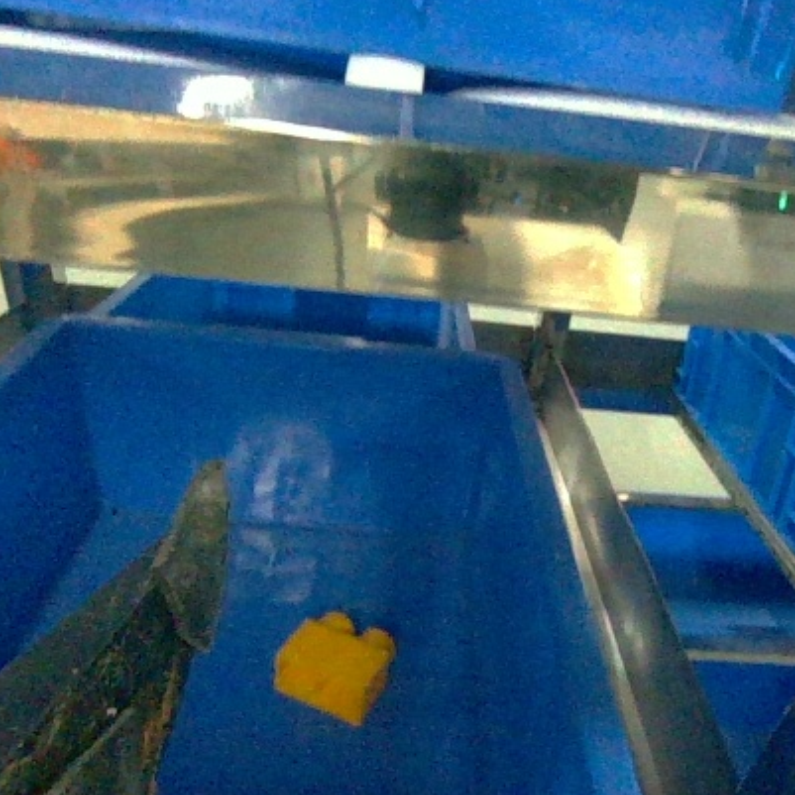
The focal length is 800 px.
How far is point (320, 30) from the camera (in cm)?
22.0
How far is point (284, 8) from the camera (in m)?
0.217
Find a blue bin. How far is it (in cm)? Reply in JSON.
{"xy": [447, 544], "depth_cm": 67.0}
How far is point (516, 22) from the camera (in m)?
0.226
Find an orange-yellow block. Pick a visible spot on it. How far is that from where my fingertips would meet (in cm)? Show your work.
Where the fingertips would meet: at (545, 555), depth ≈ 10.0 cm
Orange-yellow block: at (332, 669), depth ≈ 50.2 cm
Ahead = object depth - fingertip depth = 50.2 - 10.0 = 40.2 cm
Right of the fingertips ≈ -9.9 cm
Down from the fingertips ≈ 16.3 cm
Total distance = sqrt(ahead^2 + right^2 + down^2) = sqrt(40.2^2 + (-9.9)^2 + 16.3^2) = 44.5 cm
